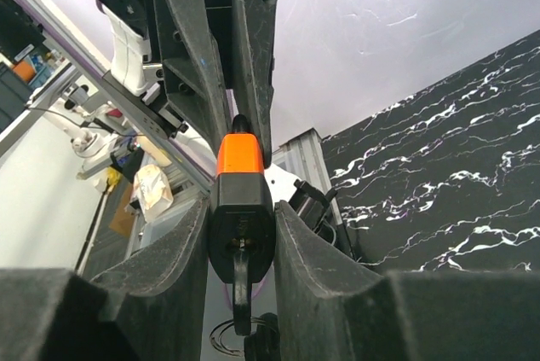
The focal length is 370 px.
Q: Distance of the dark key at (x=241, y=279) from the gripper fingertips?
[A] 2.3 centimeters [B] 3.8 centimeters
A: B
